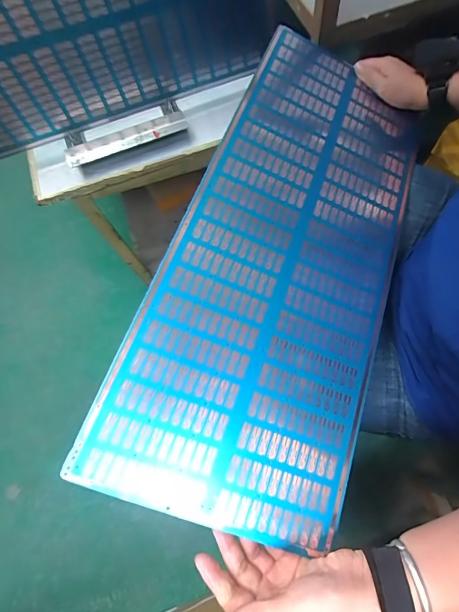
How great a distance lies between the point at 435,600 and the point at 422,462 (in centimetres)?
64.8

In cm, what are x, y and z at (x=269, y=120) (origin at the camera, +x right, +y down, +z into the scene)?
(5.4, -23.6, 43.1)

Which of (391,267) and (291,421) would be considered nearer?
(291,421)

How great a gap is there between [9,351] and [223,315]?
0.89 meters

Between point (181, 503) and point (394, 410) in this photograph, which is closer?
point (181, 503)

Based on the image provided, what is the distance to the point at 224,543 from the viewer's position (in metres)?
0.31

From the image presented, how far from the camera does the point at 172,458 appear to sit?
0.31m

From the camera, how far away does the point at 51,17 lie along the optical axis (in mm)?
462

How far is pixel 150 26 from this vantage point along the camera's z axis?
1.677ft

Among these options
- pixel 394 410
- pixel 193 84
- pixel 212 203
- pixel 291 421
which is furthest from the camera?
pixel 193 84

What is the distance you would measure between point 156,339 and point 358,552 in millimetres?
263

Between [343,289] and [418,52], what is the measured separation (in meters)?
0.35

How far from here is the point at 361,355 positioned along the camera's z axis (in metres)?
0.37

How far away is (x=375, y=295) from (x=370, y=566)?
26.4 cm

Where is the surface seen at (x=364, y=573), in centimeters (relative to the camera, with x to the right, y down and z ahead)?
(11.1, 21.8, 26.6)

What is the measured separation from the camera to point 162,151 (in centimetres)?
58.0

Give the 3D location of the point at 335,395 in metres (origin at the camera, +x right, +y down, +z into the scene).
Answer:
(0.114, 0.096, 0.352)

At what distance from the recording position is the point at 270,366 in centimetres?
34.7

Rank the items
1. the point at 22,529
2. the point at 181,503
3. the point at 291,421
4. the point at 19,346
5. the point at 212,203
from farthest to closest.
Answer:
the point at 19,346
the point at 22,529
the point at 212,203
the point at 291,421
the point at 181,503

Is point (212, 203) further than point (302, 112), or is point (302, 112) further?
point (302, 112)

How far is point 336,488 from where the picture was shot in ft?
1.07

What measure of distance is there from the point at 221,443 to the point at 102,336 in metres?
0.76

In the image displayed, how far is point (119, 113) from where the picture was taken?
1.910 feet
